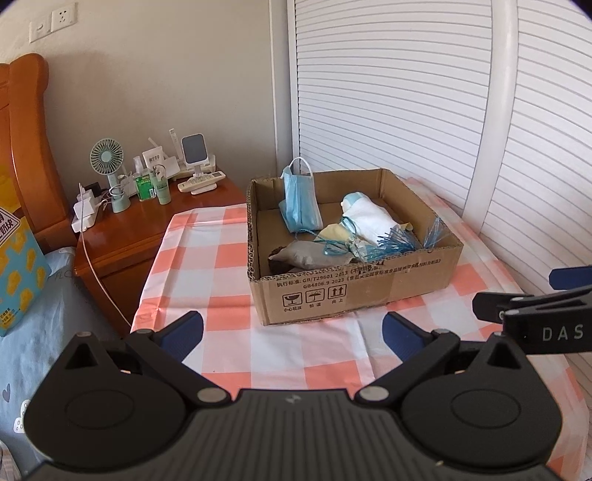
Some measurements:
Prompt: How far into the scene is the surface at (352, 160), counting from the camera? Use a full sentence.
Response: Relative to the camera, the surface at (352, 160) sits at a depth of 79.2 centimetres.

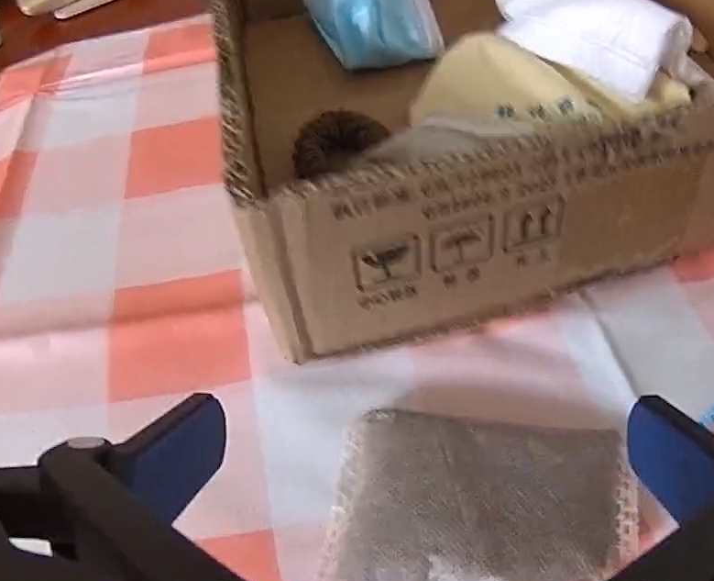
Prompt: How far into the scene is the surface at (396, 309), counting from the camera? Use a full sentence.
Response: Relative to the camera, the surface at (396, 309) sits at a depth of 22.3 centimetres.

